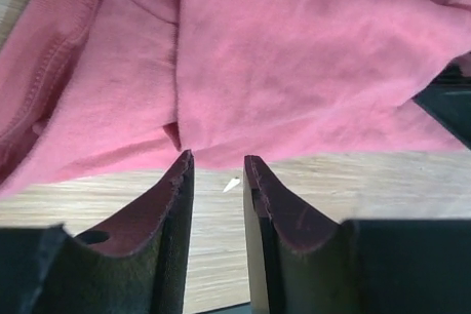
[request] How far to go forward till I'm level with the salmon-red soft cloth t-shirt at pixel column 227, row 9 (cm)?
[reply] 5.5 centimetres
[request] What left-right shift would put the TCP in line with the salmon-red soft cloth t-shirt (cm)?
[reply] right by 0.3 centimetres
